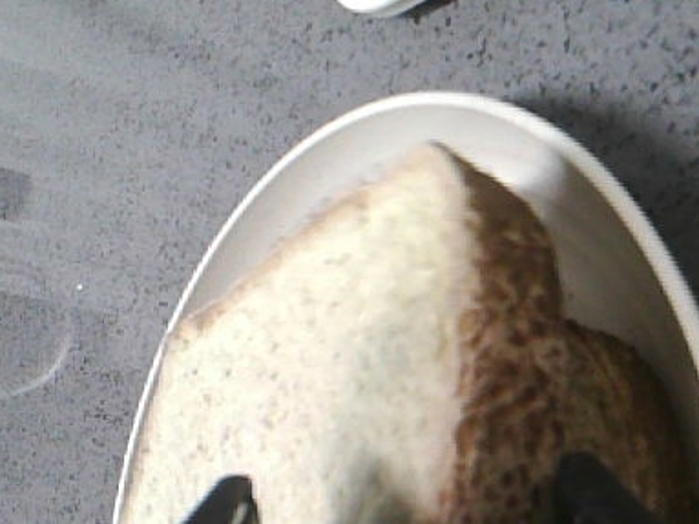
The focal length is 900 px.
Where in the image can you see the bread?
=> column 329, row 455
